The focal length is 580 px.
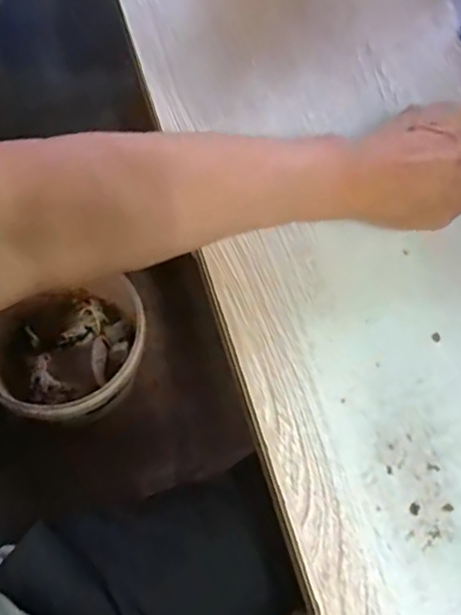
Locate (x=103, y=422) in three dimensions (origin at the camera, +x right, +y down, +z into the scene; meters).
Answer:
(-0.238, 0.212, 1.116)

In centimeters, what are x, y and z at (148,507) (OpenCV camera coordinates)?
(-7.3, 17.5, 53.4)

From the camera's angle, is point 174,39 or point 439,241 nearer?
point 439,241

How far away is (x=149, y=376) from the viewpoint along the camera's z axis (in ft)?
3.694

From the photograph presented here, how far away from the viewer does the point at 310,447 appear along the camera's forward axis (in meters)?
0.375

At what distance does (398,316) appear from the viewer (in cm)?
41.1

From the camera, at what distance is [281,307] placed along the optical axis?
404mm

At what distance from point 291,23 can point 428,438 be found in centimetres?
36.1

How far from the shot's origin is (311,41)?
1.618ft

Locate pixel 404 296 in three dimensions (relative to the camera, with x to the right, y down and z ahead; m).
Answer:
(0.124, -0.009, 0.416)

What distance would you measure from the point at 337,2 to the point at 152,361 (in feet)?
2.536

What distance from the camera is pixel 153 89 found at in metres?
0.462

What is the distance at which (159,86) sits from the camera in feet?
1.529

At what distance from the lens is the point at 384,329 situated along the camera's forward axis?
406mm

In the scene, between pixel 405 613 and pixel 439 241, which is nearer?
pixel 405 613

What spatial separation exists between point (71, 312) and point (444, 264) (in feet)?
2.683

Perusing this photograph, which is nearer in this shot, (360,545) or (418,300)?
(360,545)

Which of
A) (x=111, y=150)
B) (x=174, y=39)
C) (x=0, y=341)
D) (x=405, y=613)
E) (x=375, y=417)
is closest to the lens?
(x=111, y=150)

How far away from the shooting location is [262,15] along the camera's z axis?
1.635 ft

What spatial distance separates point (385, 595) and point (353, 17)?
1.486 ft

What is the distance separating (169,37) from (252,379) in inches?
11.92

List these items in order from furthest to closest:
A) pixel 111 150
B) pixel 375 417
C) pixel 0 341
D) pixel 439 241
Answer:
pixel 0 341, pixel 439 241, pixel 375 417, pixel 111 150

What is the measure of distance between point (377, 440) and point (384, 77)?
0.302 metres
